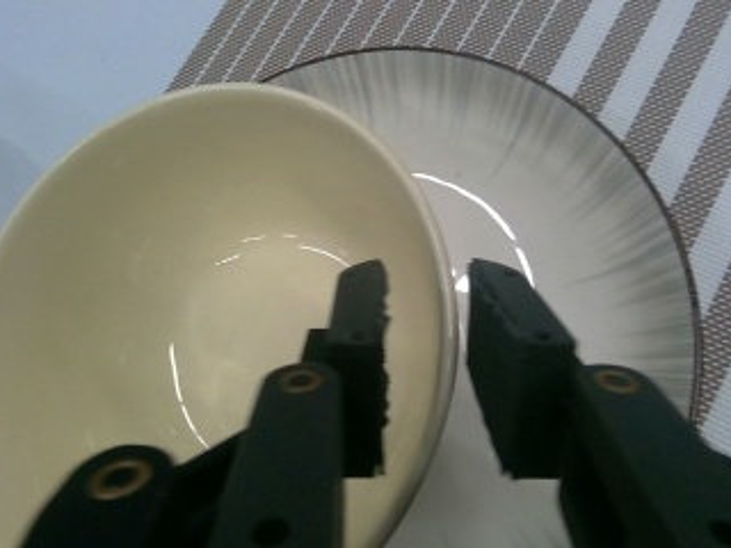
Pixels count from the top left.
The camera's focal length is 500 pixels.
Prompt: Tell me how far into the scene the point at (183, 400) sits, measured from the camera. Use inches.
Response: 6.6 inches

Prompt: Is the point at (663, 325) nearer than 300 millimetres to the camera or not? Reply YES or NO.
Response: YES

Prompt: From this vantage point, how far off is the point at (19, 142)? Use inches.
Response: 9.6 inches

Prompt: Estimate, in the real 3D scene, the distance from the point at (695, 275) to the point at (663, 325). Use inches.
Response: 1.5 inches

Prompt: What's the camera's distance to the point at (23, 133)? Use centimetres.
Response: 24.4 centimetres

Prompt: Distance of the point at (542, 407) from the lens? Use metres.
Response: 0.076 metres

